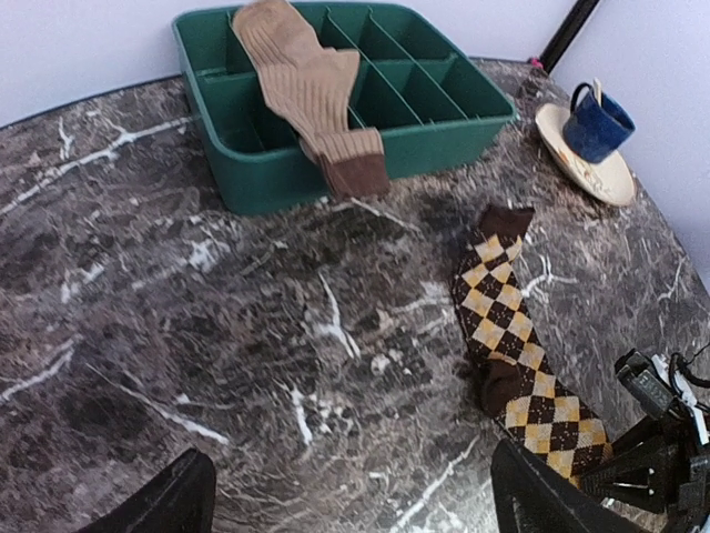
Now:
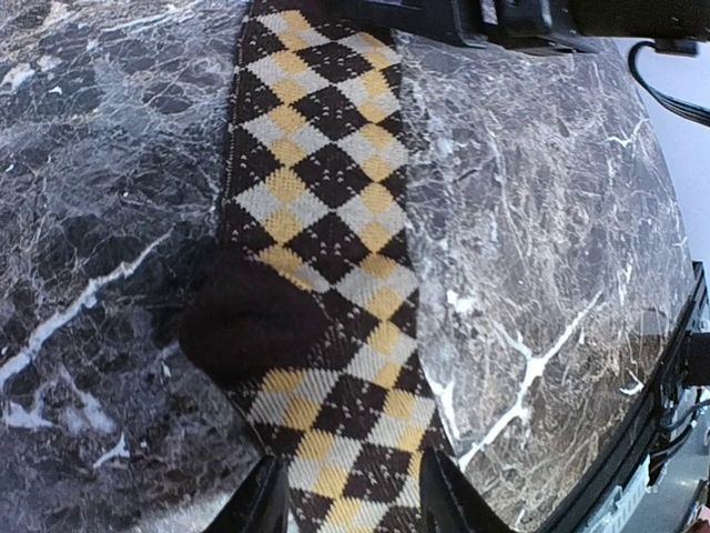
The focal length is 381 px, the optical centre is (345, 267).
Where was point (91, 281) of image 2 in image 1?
[449, 463]
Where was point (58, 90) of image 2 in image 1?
[408, 371]
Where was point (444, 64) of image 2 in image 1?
[565, 307]
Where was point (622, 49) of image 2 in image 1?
[660, 204]
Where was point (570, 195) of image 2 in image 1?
hidden
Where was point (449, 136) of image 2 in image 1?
[574, 352]
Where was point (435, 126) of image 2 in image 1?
[567, 349]
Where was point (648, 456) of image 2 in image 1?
out of view
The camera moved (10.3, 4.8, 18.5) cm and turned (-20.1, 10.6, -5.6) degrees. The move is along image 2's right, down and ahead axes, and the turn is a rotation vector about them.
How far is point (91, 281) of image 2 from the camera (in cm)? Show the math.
Same point in image 1: (449, 463)
Lens distortion: too large to triangulate
Depth by eye ~ 11.0 cm
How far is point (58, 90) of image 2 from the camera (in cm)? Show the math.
Same point in image 1: (408, 371)
Lens distortion: too large to triangulate
Depth by eye ~ 10.8 cm
